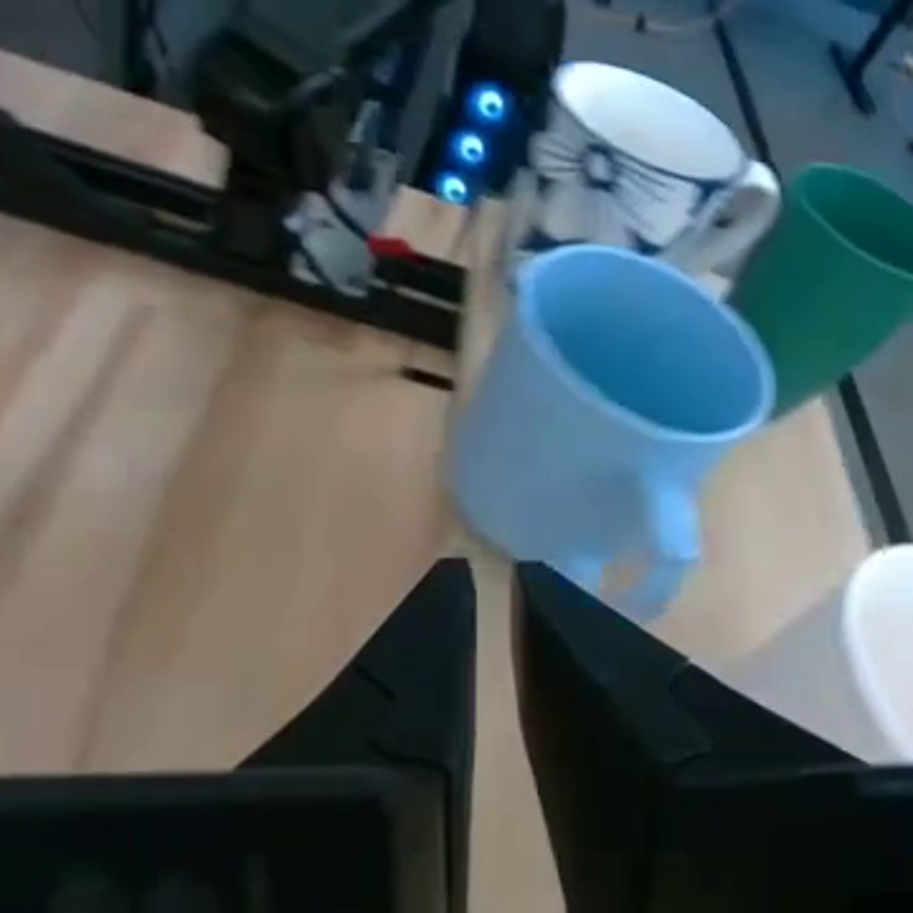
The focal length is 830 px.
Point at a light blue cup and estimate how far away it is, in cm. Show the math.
Pixel: (597, 508)
Endpoints: (486, 363), (708, 470)
Span in the image = √((708 − 486)² + (470 − 363)²) = 246 px
Real span ≈ 7.5 cm
Depth = focal length × real span ÷ span in the image = 830 × 7.5 ÷ 246 = 25.3 cm
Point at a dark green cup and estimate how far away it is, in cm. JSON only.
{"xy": [855, 262], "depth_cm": 32.4}
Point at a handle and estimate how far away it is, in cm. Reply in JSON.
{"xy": [754, 199], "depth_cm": 34.0}
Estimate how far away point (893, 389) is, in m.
2.38
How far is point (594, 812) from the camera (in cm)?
7.5
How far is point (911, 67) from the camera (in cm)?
414.3
